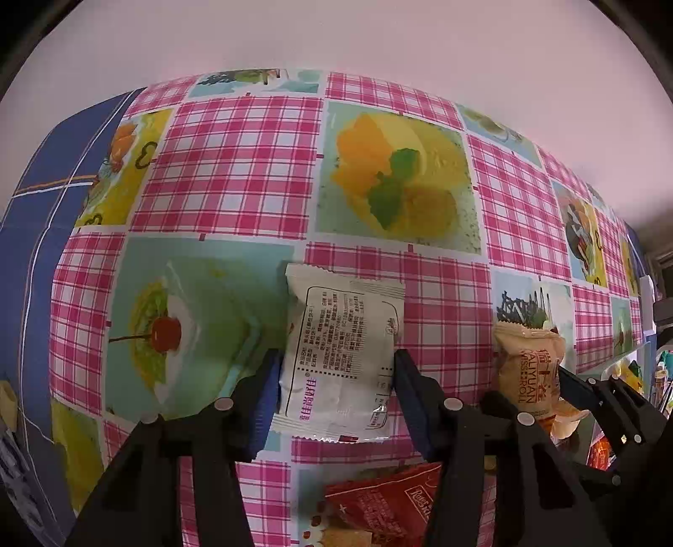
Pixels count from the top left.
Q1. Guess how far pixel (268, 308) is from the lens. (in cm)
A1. 12.9 centimeters

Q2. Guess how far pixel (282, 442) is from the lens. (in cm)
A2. 11.3 centimeters

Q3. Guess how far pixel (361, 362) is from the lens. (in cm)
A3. 11.0 centimeters

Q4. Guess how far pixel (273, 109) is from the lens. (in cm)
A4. 15.4 centimeters

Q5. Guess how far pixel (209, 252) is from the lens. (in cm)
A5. 13.1 centimeters

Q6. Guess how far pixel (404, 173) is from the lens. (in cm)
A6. 15.7 centimeters

